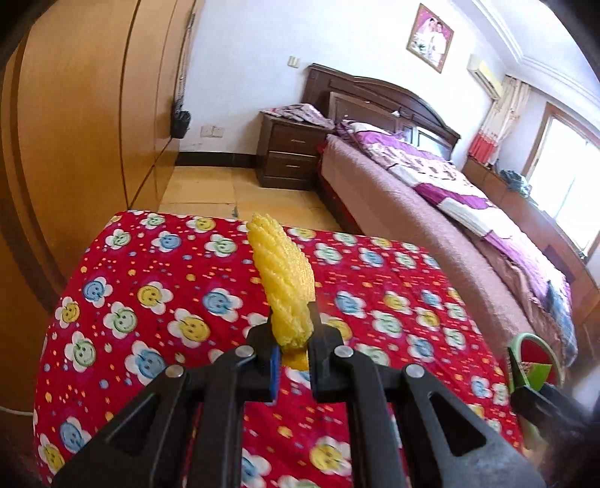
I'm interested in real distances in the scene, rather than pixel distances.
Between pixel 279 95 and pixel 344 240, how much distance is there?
162.0 centimetres

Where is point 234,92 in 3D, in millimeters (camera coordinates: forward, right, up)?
(1361, -462, 1137)

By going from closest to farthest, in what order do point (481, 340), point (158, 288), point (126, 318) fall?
point (126, 318), point (158, 288), point (481, 340)

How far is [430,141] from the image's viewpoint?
2.052m

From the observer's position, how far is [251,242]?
0.111 m

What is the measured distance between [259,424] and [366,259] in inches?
10.46

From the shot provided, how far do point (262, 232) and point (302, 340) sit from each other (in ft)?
0.182

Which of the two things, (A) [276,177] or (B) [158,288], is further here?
(A) [276,177]

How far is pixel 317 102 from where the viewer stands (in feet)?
5.176

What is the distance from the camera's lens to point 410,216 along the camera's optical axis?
897 mm

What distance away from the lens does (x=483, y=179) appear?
2.285m

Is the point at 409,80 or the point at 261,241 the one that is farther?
the point at 409,80

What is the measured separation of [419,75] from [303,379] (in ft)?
8.437

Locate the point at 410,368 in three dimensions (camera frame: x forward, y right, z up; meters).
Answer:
(0.066, 0.040, -0.042)

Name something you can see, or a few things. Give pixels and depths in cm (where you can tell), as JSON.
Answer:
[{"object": "yellow foam net sleeve", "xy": [284, 277]}, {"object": "red smiley-flower tablecloth", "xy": [150, 300], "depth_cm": 19.7}]

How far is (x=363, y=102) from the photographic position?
1607 millimetres

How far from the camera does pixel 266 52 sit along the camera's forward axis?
1.208 metres

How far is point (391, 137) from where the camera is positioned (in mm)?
1478
